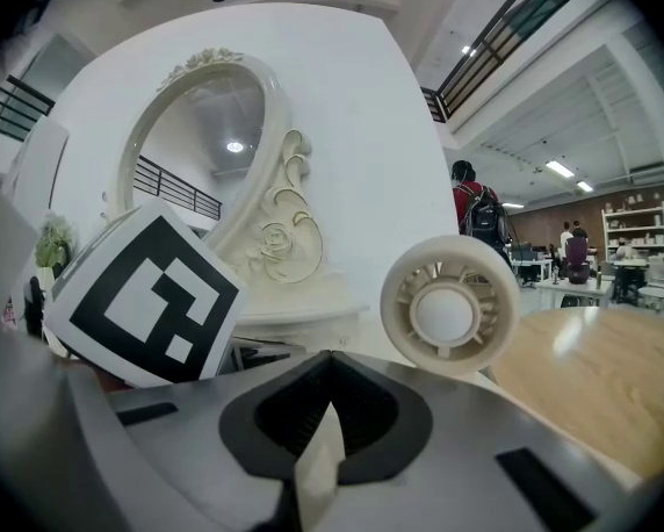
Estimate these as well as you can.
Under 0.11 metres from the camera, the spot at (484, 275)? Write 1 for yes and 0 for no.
1
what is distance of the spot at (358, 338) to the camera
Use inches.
~9.7 inches
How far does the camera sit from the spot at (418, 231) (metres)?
~0.369 metres
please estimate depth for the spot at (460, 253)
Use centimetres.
~6.7 centimetres
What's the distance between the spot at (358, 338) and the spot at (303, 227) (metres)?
~0.214 metres
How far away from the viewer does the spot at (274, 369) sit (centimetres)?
~8.1 centimetres
